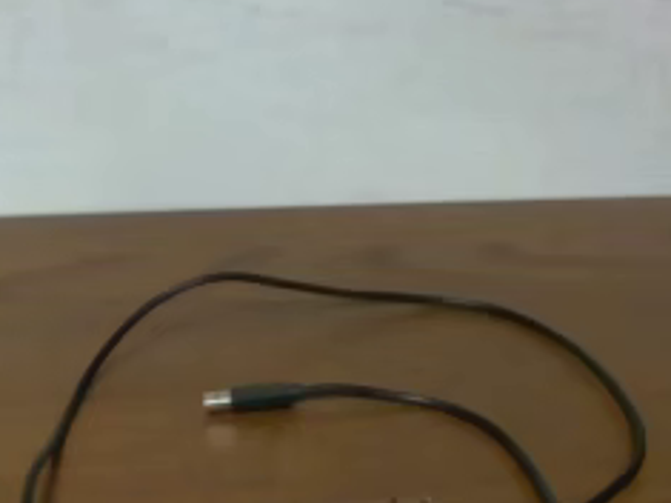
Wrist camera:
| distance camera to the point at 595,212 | 61.8 cm. |
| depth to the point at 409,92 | 60.9 cm. |
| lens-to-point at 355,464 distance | 37.9 cm. |
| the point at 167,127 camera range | 59.3 cm. |
